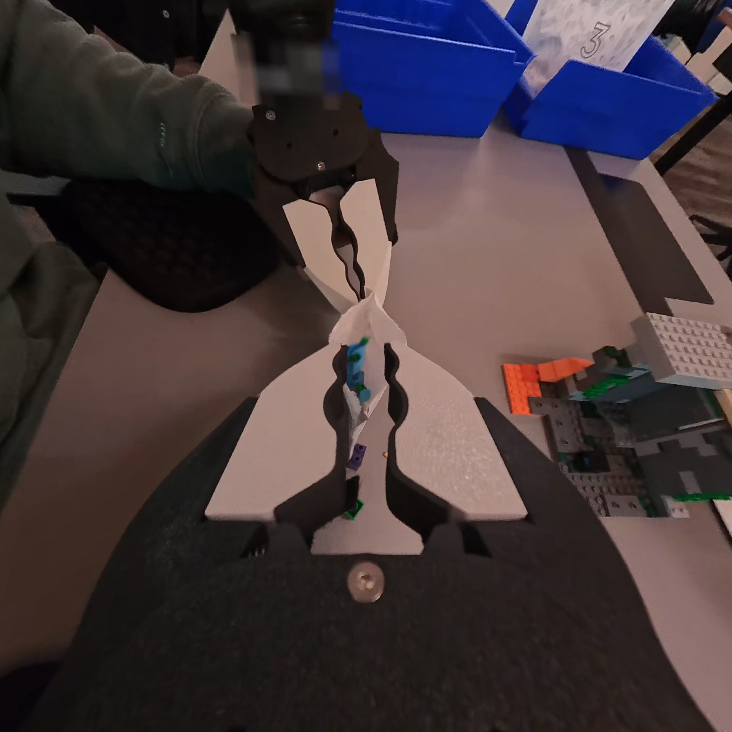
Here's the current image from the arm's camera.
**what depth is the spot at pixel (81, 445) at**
193 mm

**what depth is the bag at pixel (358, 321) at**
172 mm

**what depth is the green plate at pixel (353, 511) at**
202 mm

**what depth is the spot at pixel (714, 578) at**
244 mm

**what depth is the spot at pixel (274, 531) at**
61 mm

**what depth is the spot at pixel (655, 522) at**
254 mm

